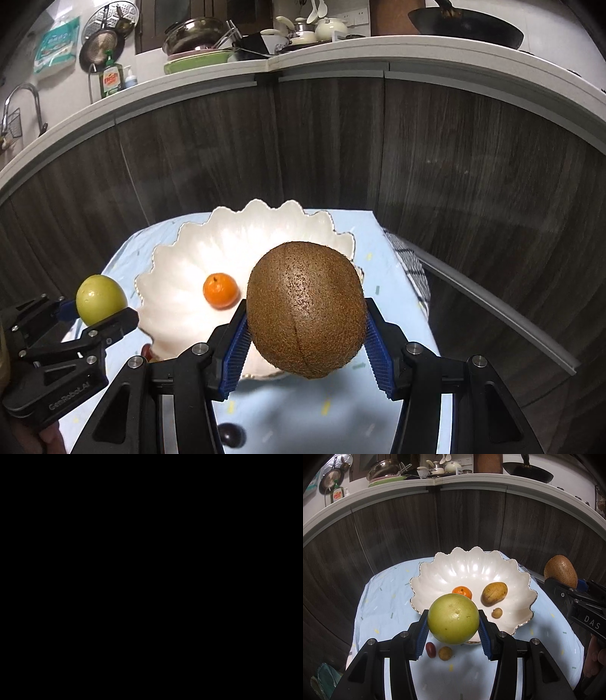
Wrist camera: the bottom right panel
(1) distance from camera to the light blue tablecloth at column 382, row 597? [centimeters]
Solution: 29.0 cm
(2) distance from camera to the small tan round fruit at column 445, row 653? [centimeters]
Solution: 17.8 cm
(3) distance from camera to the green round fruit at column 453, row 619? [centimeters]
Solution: 8.3 cm
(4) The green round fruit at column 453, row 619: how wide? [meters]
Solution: 0.043 m
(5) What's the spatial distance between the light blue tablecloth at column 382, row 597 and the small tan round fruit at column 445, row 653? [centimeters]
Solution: 23.4 cm
